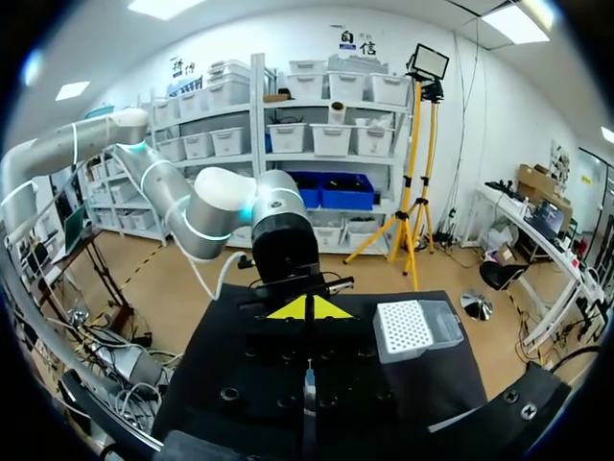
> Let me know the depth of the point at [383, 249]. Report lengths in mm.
1843
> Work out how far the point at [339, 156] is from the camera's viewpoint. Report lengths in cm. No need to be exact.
141
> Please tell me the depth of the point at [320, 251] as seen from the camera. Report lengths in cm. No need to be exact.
186
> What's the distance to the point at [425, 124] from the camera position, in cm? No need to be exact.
162
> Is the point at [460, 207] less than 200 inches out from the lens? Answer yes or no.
Yes
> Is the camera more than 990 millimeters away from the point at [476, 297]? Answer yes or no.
Yes
